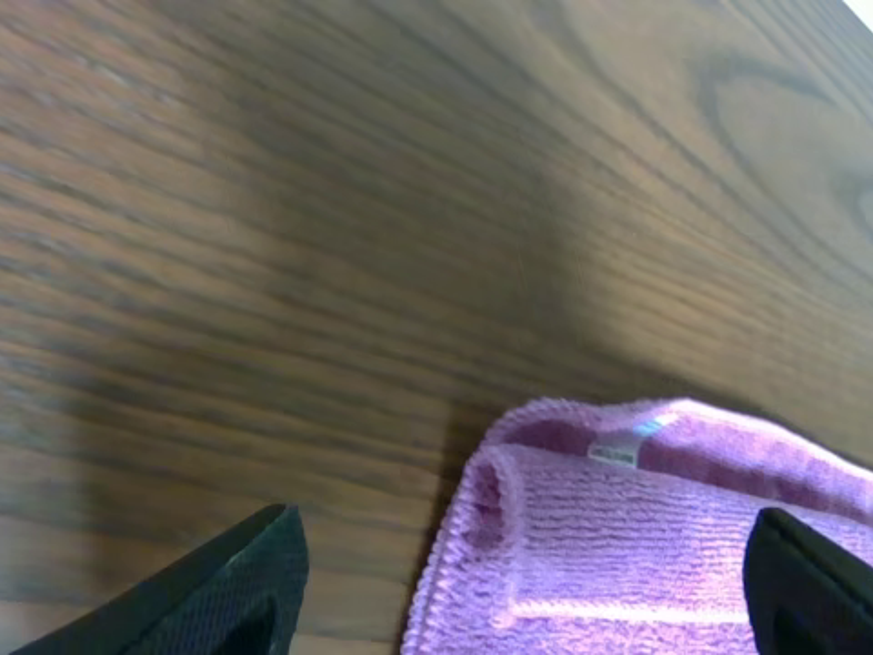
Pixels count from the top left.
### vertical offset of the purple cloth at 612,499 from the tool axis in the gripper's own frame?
2.9 centimeters down.

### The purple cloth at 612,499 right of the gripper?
Yes.

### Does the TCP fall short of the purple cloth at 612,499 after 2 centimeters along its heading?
Yes.

